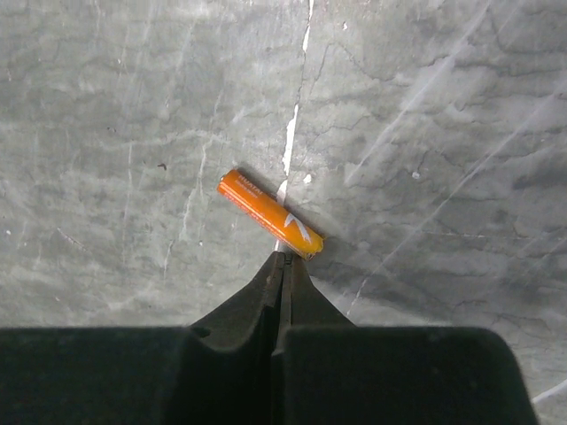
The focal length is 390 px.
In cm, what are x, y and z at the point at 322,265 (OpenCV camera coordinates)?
(1.5, 2.0, 14.9)

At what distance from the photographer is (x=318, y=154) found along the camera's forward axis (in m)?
0.130

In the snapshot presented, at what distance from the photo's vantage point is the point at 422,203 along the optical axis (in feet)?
0.409

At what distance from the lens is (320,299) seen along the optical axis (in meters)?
0.094

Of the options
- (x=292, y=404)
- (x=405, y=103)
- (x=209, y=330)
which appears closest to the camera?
(x=292, y=404)

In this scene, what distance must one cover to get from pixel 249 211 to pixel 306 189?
22mm

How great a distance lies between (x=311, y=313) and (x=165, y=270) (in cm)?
11.5

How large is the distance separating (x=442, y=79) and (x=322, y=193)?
53mm

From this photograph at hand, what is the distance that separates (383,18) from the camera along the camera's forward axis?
106mm

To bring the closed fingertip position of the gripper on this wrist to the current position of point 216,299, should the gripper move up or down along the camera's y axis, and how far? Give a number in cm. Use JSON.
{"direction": "down", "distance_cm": 2.2}

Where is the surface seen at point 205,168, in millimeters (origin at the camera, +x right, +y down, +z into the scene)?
(-30, -17, 149)

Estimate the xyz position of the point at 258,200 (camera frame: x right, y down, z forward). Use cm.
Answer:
(-0.9, -0.4, 14.0)

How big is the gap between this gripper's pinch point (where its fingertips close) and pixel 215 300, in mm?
49

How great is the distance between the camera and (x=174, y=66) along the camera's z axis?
0.443 ft

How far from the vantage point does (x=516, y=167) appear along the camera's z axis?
11.0 centimetres

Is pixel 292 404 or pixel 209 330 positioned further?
pixel 209 330

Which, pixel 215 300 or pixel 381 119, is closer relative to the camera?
pixel 381 119

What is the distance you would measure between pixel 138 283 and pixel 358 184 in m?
0.123

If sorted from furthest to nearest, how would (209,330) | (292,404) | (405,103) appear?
(405,103), (209,330), (292,404)

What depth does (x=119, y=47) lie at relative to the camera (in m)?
0.139

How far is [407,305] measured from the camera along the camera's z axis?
0.143 metres

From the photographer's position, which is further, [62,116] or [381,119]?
[62,116]

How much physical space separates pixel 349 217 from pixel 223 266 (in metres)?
0.062

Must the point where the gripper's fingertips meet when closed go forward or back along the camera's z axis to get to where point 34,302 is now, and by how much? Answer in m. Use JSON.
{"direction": "forward", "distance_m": 0.083}

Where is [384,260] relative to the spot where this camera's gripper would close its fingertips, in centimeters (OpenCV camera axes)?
(3.6, 0.0, -1.1)

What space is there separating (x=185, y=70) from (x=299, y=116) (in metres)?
0.043

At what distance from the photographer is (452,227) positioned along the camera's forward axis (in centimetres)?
12.4
